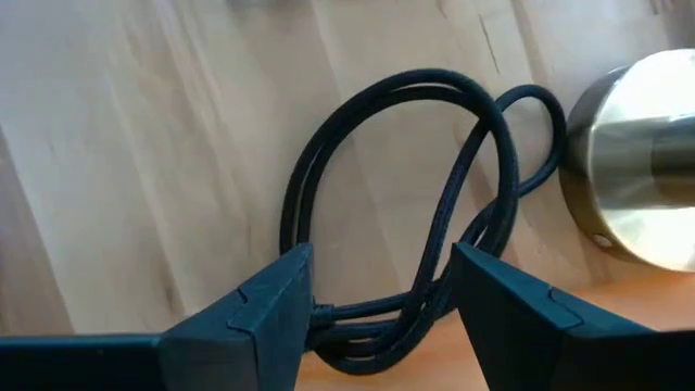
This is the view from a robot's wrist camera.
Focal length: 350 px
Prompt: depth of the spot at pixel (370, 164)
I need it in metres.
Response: 0.154m

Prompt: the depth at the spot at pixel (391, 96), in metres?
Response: 0.139m

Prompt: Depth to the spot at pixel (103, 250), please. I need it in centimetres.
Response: 14.4cm

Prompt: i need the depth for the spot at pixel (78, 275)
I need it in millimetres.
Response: 143mm

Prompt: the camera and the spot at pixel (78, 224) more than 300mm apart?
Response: No

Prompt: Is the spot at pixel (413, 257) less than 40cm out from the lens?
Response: Yes

